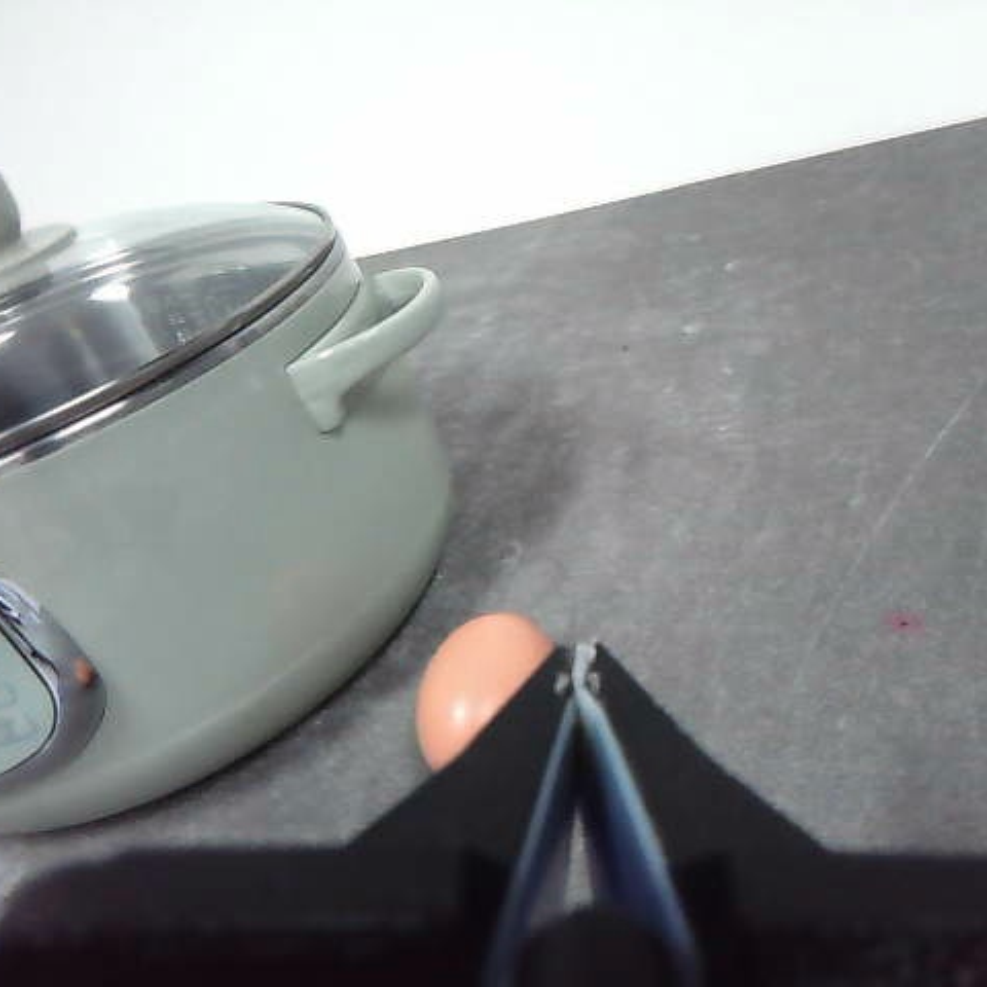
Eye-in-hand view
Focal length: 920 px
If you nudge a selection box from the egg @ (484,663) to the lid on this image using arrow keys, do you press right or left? left
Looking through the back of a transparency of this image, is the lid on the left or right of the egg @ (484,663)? right
